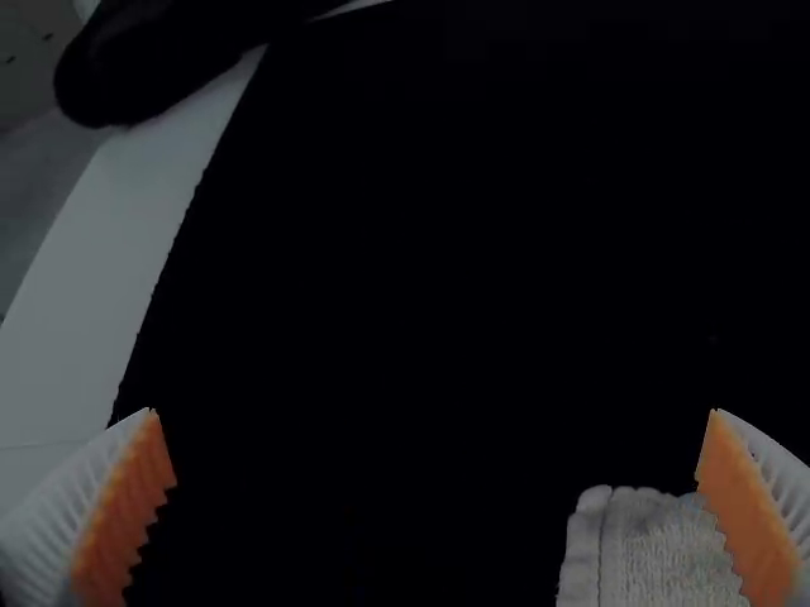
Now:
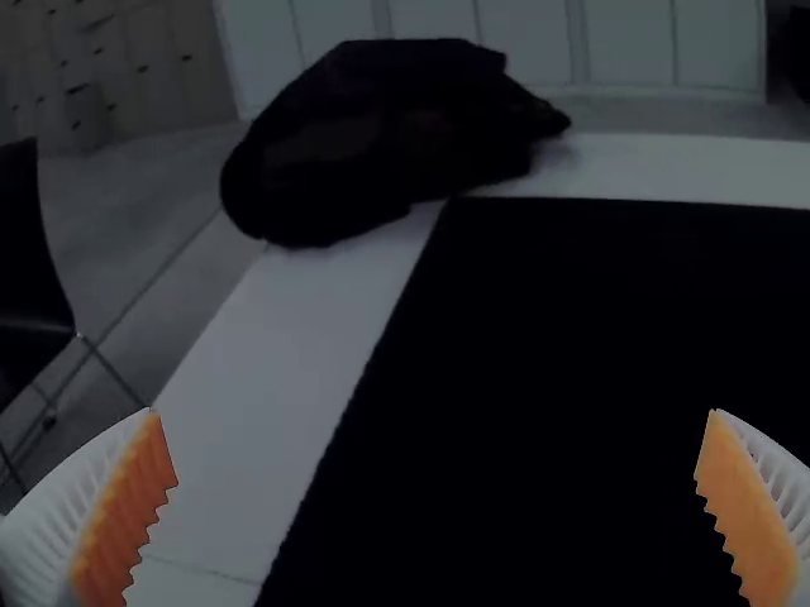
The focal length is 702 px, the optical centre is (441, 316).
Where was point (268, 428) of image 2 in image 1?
[110, 282]
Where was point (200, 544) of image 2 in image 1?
[53, 418]
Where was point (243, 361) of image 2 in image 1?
[87, 233]
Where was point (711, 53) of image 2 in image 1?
out of view
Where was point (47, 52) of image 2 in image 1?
out of view
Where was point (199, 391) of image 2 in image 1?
[49, 276]
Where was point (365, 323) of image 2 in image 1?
[198, 159]
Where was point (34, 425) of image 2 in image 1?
out of view
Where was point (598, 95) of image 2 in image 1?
out of view
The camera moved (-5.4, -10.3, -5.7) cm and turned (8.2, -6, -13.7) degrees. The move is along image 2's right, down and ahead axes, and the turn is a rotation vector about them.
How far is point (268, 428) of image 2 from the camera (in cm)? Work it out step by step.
Match in image 1: (110, 282)
Lens distortion: too large to triangulate
Depth by eye ≈ 56.6 cm
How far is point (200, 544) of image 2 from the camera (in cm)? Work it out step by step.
Match in image 1: (53, 418)
Lens distortion: too large to triangulate
Depth by eye ≈ 46.7 cm
